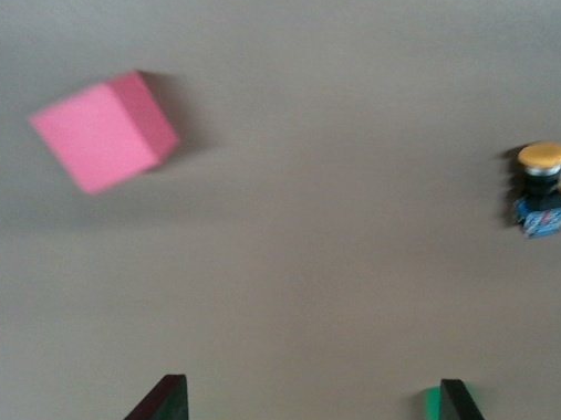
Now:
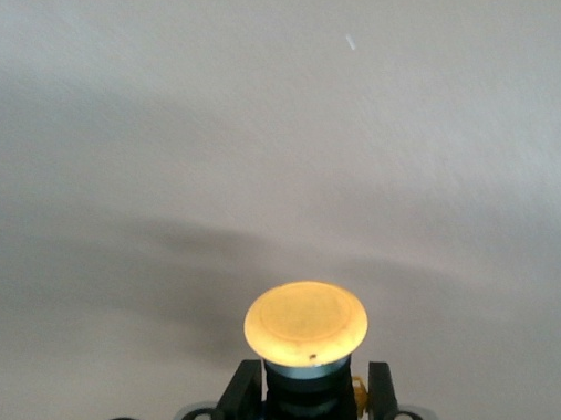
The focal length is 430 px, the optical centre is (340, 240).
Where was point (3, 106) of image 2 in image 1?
[338, 53]
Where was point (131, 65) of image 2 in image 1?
[411, 1]
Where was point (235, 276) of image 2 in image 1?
[485, 129]
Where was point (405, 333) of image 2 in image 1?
out of view
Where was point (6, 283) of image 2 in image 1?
[349, 166]
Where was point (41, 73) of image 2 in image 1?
[358, 24]
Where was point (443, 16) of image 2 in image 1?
out of view
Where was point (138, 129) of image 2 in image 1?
[419, 45]
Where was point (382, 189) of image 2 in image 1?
out of view
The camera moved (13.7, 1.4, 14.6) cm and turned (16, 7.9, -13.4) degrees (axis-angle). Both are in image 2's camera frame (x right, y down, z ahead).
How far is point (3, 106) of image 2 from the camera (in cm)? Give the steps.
Same point in image 1: (338, 53)
Lens distortion: small
Corrected for the turn = (338, 53) rotated by (-16, -7.9, 13.4) degrees = (308, 180)
Shift in x = 308 - 3 = 305 px
Pixels from centre = 308 - 340 = -32 px
Depth = (focal length * move right - pixels from centre * move ahead) / shift = (430 * 13.7 - (-32) * 14.6) / 305 = (5891 - (-467.2)) / 305 = 6358.2 / 305 = 20.8 cm
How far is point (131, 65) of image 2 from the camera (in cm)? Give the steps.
Same point in image 1: (411, 1)
Lens distortion: small
Corrected for the turn = (411, 1) rotated by (-16, -7.9, 13.4) degrees = (381, 155)
Shift in x = 381 - 131 = 250 px
Pixels from centre = 381 - 340 = 41 px
Depth = (focal length * move right - pixels from centre * move ahead) / shift = (430 * 13.7 - 41 * 14.6) / 250 = (5891 - 598.6) / 250 = 5292.4 / 250 = 21.2 cm
